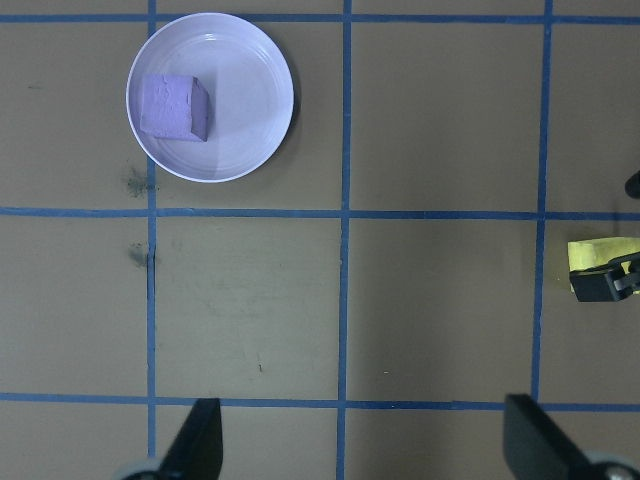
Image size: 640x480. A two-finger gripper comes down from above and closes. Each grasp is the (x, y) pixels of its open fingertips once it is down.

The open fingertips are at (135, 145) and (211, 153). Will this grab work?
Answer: No

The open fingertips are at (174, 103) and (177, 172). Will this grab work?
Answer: No

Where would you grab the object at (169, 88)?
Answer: [[139, 110], [215, 119]]

